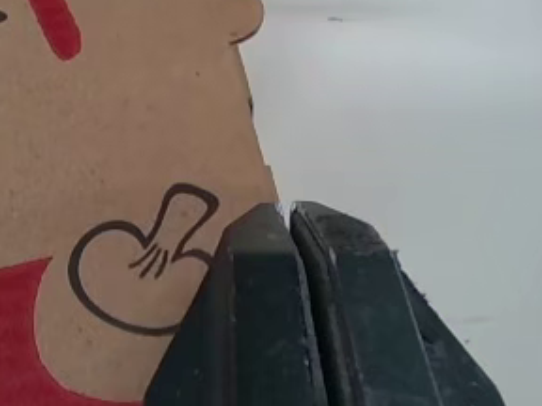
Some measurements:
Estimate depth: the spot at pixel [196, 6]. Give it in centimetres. Approximately 12.6 centimeters.
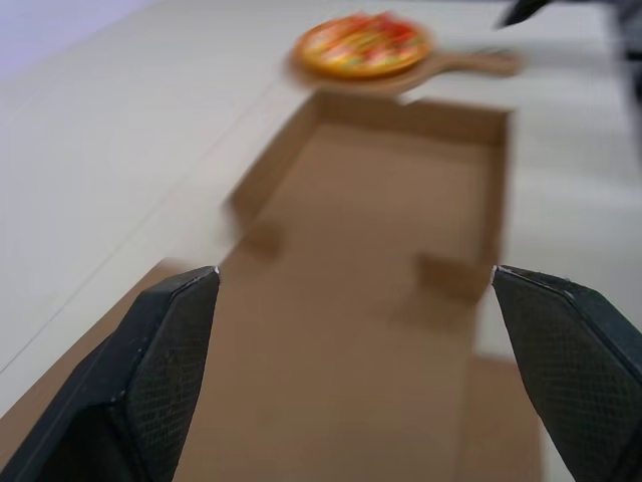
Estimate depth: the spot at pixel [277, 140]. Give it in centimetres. Approximately 35.1 centimeters.
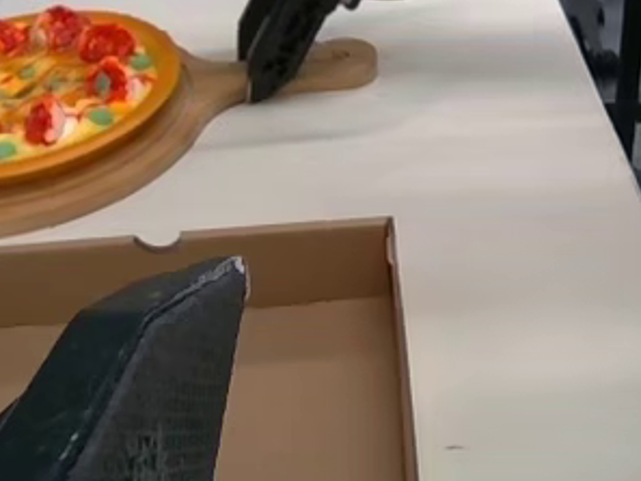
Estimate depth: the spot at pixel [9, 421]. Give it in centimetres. Approximately 6.9 centimeters.
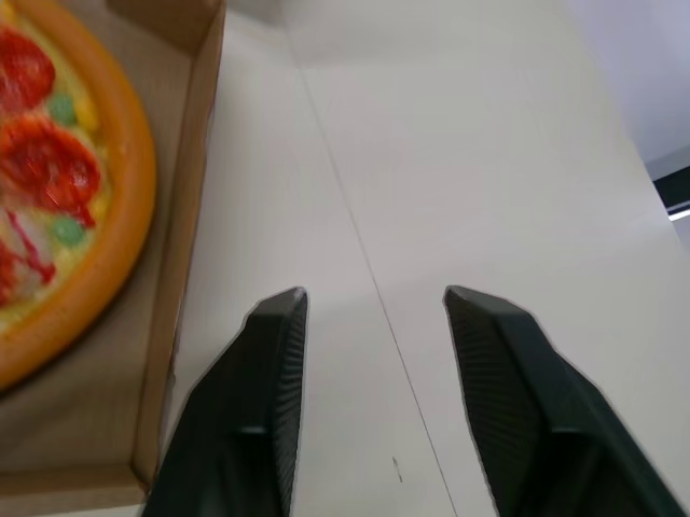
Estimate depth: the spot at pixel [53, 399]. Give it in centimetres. Approximately 13.4 centimeters.
